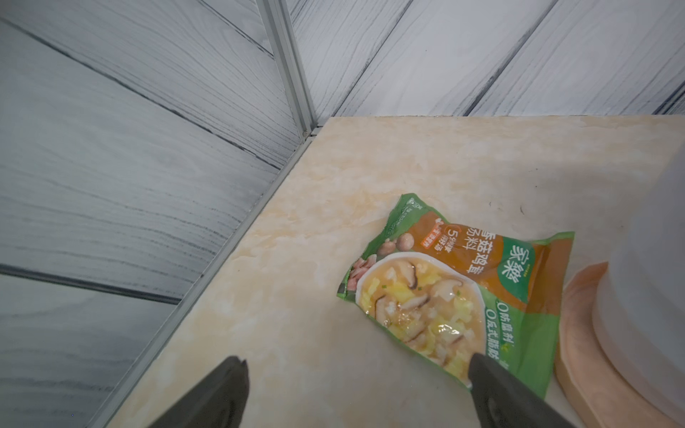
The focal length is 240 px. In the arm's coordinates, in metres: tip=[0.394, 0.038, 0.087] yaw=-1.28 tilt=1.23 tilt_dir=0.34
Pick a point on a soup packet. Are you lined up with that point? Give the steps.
Soup packet: at (457, 287)
Going straight down, the gripper lands at: (367, 403)
Offset right in the picture ≈ 0.070 m
Offset up in the picture ≈ 0.062 m
Picture right, in the arm's axes = (cos(yaw), sin(yaw)) = (cos(-1.28), sin(-1.28)) = (0.287, -0.958)
Picture up, in the arm's axes = (-sin(yaw), cos(yaw)) = (0.958, 0.287)
Move = offset right * picture right + offset up * picture up = 0.070 * (0.287, -0.958) + 0.062 * (0.958, 0.287) = (0.079, -0.049) m
New position = tip + move = (0.394, 0.038) + (0.079, -0.049) = (0.473, -0.011) m
Length of the move = sqrt(0.079^2 + (-0.049)^2) = 0.093 m
Lined up (within 0.02 m)? 0.093 >= 0.02, so no
